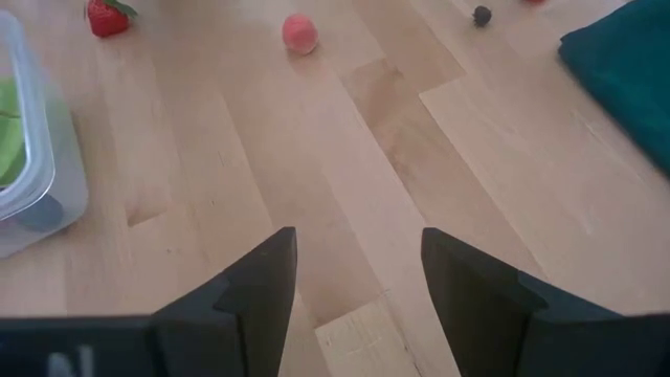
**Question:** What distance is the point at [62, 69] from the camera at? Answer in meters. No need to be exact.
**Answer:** 0.31 meters.

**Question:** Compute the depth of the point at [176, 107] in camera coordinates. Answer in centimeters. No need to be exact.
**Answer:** 28 centimeters.

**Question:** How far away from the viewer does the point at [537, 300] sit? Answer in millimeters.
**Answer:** 63 millimeters.

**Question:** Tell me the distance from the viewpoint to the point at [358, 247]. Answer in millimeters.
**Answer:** 219 millimeters.

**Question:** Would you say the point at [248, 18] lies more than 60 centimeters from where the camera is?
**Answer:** No.

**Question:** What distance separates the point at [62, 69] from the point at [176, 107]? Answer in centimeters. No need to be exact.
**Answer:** 13 centimeters.

